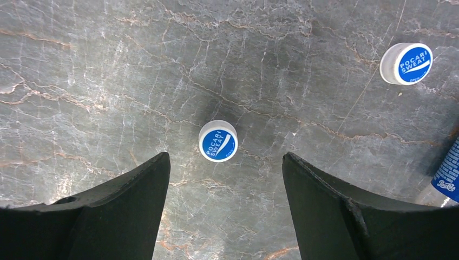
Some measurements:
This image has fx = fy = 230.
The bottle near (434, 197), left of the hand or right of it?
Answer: right
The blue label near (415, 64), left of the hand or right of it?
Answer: right
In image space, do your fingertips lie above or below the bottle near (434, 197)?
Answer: above
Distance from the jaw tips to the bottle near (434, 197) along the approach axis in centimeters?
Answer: 0.9 cm
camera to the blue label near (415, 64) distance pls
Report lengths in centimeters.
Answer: 16.6 cm
